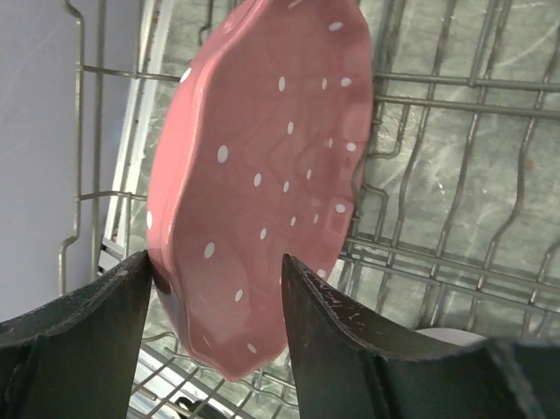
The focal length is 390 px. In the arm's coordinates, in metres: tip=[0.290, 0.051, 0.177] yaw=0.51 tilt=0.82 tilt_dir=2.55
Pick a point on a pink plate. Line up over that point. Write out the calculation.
Pink plate: at (260, 178)
Spot straight below the gripper: (264, 235)
Offset right in the image: about 0.001 m
Offset up in the image: about 0.029 m
Image right, in the arm's axes = (cos(yaw), sin(yaw)) = (cos(0.51), sin(0.51)) = (0.873, 0.488)
Image up, in the arm's axes = (-sin(yaw), cos(yaw)) = (-0.488, 0.873)
Move = offset right * image right + offset up * image up = 0.001 * (0.873, 0.488) + 0.029 * (-0.488, 0.873) = (-0.013, 0.026) m
Goal = tip + move = (0.290, 0.051) + (-0.013, 0.026) = (0.277, 0.077) m
Length of the move = sqrt((-0.013)^2 + 0.026^2) = 0.029 m
Lined up before moving (within 0.02 m)? 0.029 >= 0.02, so no
